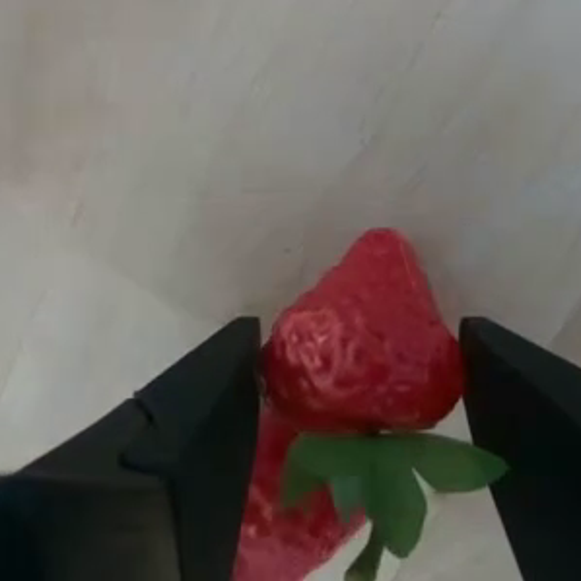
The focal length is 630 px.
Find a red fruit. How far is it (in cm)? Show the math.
Position in the image: (362, 360)
Endpoints: (298, 428), (432, 298)
Size in the image = sqrt((432 - 298)^2 + (428 - 298)^2) = 187 px
True size ≈ 2.9 cm
Depth = focal length * true size / size in the image = 630 * 2.9 / 187 = 9.8 cm
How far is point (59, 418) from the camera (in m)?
0.139
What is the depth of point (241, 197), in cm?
12.3
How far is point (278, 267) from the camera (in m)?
0.124
